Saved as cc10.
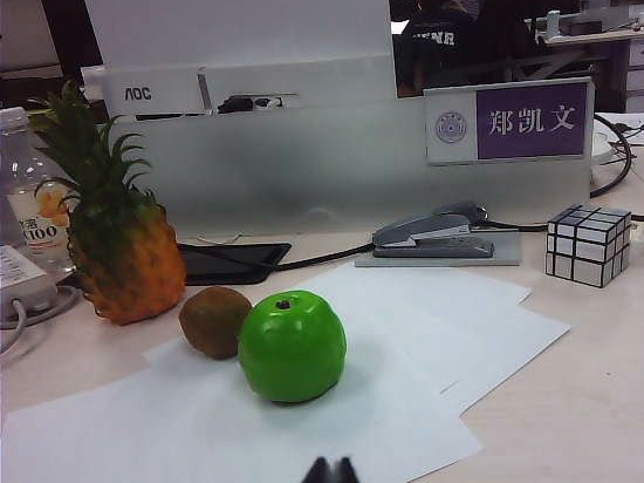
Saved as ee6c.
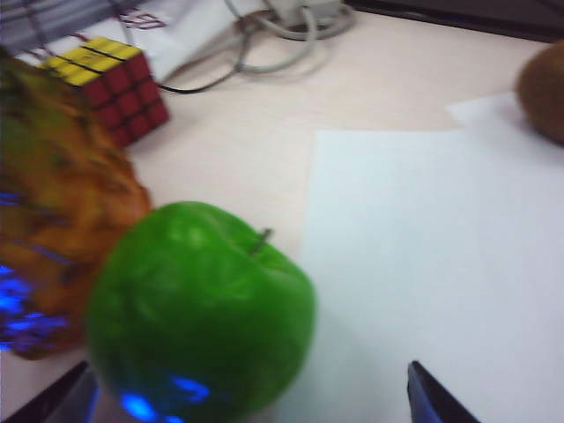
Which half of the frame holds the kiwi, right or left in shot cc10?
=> Left
